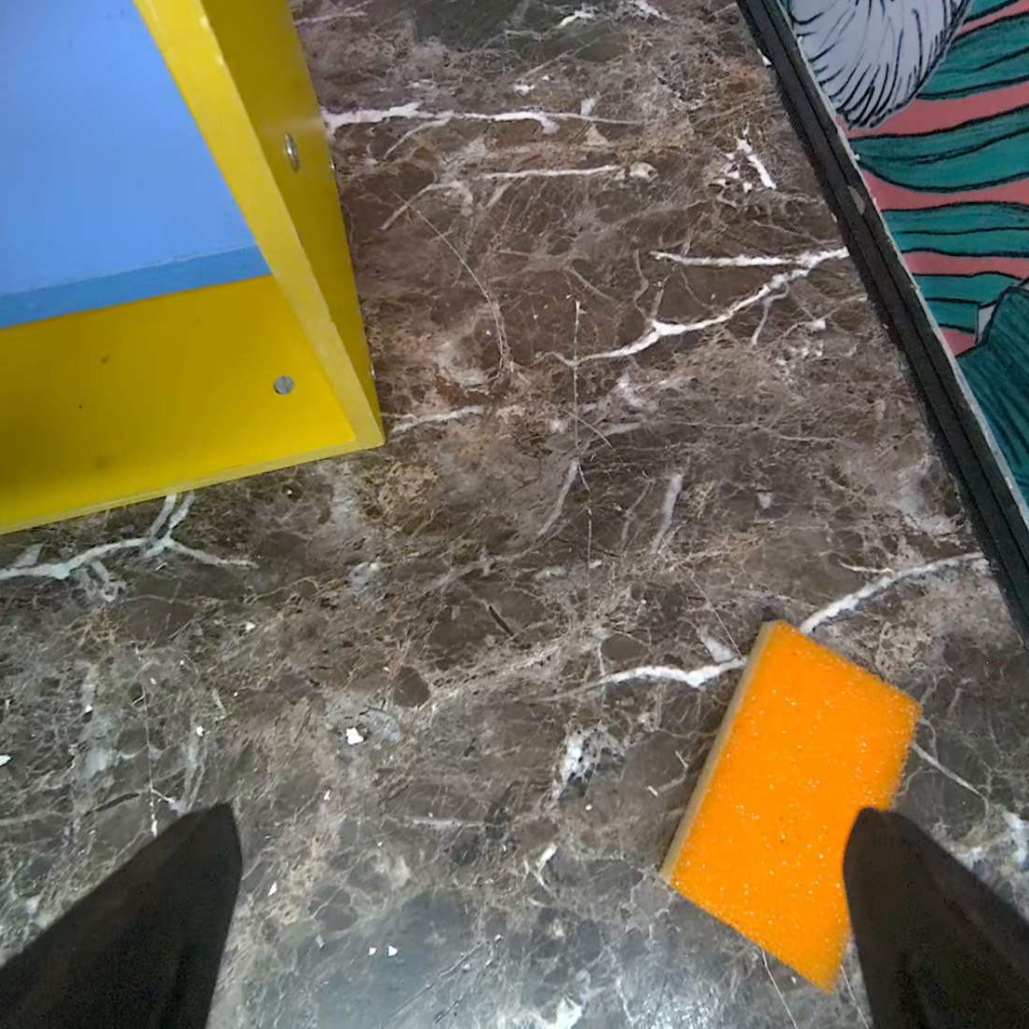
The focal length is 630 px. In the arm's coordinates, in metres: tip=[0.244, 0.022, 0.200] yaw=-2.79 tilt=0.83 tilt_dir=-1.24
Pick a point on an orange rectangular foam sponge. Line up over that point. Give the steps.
Orange rectangular foam sponge: pixel (815, 736)
Going straight down, the gripper lands at: (521, 782)
Gap right in the image ~ 0.125 m
Gap up in the image ~ 0.017 m
Image right, in the arm's axes = (cos(yaw), sin(yaw)) = (cos(-2.79), sin(-2.79)) = (-0.939, -0.344)
Image up, in the arm's axes = (-sin(yaw), cos(yaw)) = (0.344, -0.939)
Move = gap right * image right + gap up * image up = 0.125 * (-0.939, -0.344) + 0.017 * (0.344, -0.939) = (-0.112, -0.059) m
Goal = tip + move = (0.244, 0.022) + (-0.112, -0.059) = (0.132, -0.037) m
Distance to move = sqrt((-0.112)**2 + (-0.059)**2) = 0.127 m
Lined up already (within 0.02 m)? 0.127 >= 0.02, so no
